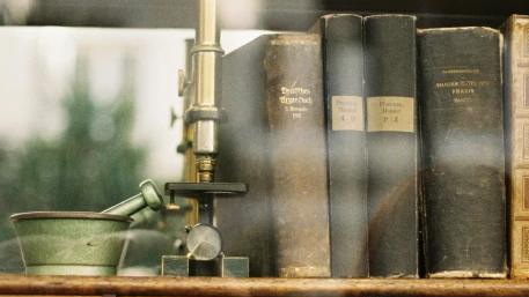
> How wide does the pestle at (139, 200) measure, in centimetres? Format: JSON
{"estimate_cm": 2.3}
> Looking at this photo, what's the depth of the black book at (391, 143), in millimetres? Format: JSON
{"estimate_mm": 1137}
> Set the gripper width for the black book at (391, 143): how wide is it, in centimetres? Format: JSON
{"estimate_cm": 4.4}
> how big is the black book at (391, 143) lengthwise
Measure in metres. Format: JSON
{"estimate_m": 0.239}
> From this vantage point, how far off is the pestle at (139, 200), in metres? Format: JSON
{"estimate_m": 1.201}
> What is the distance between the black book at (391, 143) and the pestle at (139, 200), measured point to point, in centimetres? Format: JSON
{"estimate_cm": 25.1}
